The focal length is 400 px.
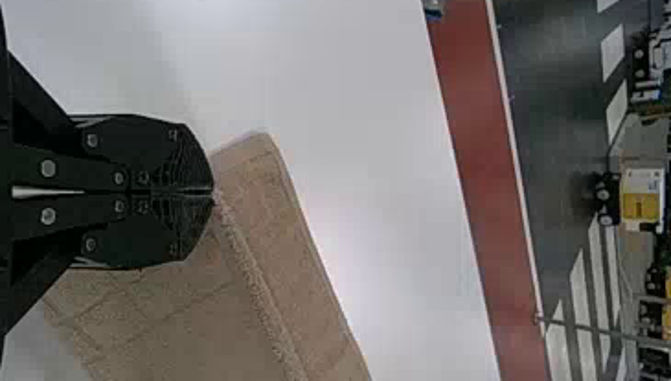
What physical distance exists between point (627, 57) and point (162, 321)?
9.015 meters

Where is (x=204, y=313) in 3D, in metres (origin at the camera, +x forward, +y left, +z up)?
(0.297, 0.097, -0.091)

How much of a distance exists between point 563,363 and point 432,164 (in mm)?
4370

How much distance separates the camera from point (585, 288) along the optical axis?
453.4 cm

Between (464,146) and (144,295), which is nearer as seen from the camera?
(144,295)

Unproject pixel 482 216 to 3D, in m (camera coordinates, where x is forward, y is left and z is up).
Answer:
(2.515, -0.939, -0.164)

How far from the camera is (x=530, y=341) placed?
3.175 metres

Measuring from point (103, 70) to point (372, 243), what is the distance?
0.292 meters

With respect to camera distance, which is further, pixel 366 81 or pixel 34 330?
pixel 366 81

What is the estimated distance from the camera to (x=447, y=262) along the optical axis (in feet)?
1.796

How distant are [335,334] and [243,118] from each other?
21.9 cm

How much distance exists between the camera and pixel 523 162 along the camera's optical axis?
3.079m

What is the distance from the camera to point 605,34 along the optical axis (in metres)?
5.571

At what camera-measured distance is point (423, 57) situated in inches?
19.72

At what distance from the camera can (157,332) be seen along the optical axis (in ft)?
0.894

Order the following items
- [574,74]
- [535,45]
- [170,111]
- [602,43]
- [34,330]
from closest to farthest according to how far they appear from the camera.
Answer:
[34,330]
[170,111]
[535,45]
[574,74]
[602,43]

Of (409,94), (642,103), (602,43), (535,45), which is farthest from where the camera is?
(642,103)

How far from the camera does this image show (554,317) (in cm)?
364.5

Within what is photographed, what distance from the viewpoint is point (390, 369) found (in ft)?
1.503

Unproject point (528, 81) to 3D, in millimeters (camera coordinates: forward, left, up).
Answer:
(3203, -1580, 889)

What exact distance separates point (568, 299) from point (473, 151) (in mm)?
2616

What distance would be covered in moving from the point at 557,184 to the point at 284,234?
4.100 metres

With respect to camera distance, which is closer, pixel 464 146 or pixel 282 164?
pixel 282 164
